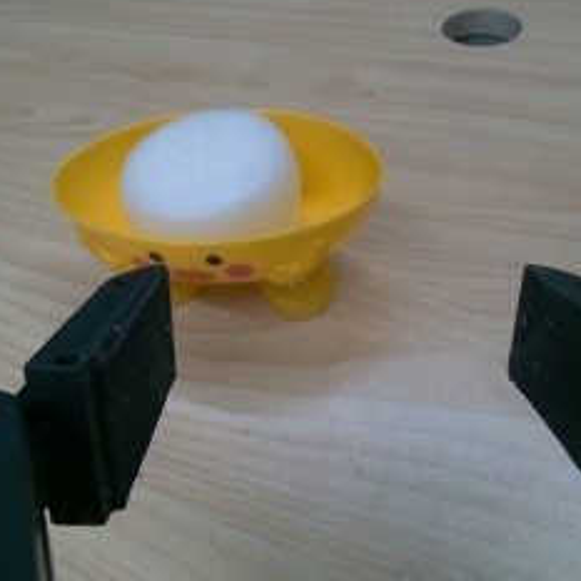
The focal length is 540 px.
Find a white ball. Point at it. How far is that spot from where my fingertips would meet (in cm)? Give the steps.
Where the fingertips would meet: pixel (341, 313), depth ≈ 11.2 cm
White ball: pixel (208, 175), depth ≈ 18.5 cm
Ahead = object depth - fingertip depth = 18.5 - 11.2 = 7.3 cm
Right of the fingertips ≈ -4.0 cm
Down from the fingertips ≈ -4.3 cm
Straight-line distance = √(ahead² + right² + down²) = √(7.3² + (-4.0)² + (-4.3)²) = 9.4 cm
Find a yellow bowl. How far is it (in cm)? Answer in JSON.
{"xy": [278, 263], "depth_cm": 18.6}
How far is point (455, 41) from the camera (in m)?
0.37
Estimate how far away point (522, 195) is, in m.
0.25
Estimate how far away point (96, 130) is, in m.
0.33
